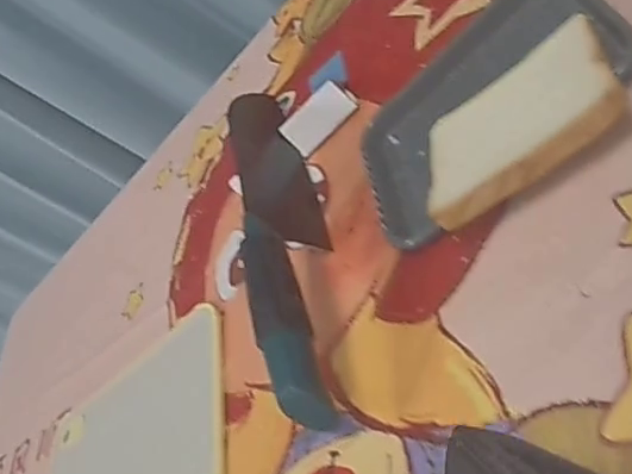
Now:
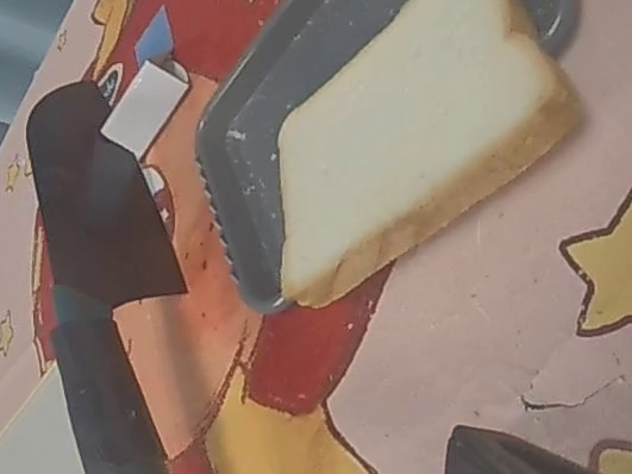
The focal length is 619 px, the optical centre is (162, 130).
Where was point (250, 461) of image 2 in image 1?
[369, 362]
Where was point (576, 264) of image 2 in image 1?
[621, 208]
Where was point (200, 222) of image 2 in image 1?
[353, 199]
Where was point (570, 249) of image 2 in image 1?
[618, 199]
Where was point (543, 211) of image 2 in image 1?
[604, 177]
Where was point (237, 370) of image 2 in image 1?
[369, 299]
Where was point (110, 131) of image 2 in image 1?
[285, 132]
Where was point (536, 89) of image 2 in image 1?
[603, 88]
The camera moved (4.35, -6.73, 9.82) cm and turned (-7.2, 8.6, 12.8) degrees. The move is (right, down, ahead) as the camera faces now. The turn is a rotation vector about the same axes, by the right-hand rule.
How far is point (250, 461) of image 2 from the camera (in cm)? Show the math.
In image 1: (369, 362)
Lens distortion: too large to triangulate
Estimated depth ≈ 21.3 cm
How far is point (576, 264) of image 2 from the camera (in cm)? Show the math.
In image 1: (621, 208)
Lens distortion: too large to triangulate
Estimated depth ≈ 13.4 cm
